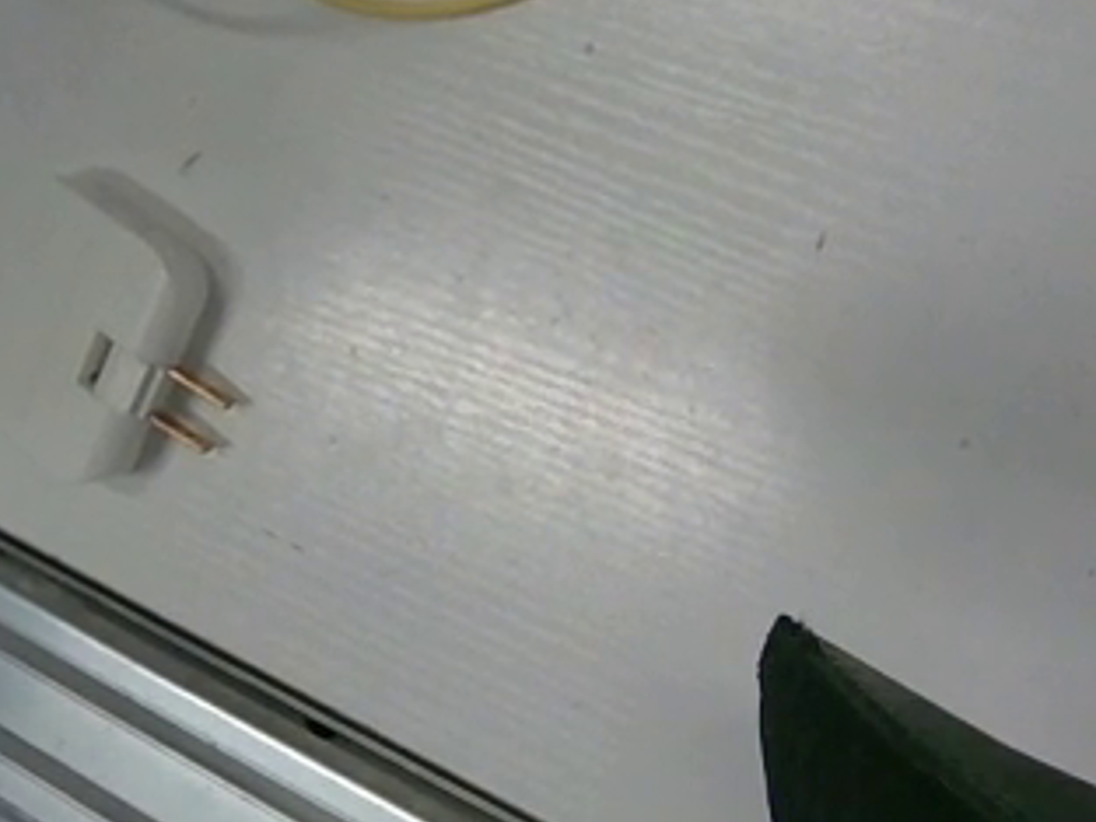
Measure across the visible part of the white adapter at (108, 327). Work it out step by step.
Real span ≈ 7.0 cm
Edge pixels: (78, 173), (135, 464)
Span in pixels = √((135 − 78)² + (464 − 173)²) = 297 px
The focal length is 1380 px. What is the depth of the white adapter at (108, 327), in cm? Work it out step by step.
Depth = focal length × real span / span in pixels = 1380 × 7.0 / 297 = 32.5 cm
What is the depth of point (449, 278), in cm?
29.3
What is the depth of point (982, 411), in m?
0.247
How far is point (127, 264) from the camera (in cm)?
31.5
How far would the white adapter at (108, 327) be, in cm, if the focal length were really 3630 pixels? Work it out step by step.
Depth = focal length × real span / span in pixels = 3630 × 7.0 / 297 = 85.6 cm
